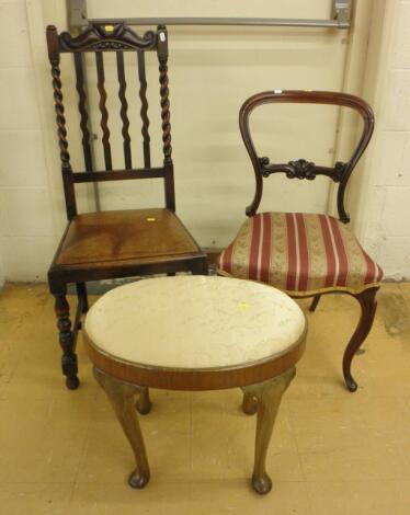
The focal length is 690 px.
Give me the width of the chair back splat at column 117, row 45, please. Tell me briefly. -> Around 0.35 meters across.
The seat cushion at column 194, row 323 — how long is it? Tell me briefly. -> Roughly 0.55 meters.
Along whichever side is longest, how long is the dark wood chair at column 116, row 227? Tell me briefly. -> My estimate is 1.13 meters.
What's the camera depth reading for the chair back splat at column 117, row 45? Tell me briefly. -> Estimated at 2.15 meters.
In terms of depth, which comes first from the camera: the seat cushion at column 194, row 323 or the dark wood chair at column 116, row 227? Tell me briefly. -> The seat cushion, I think.
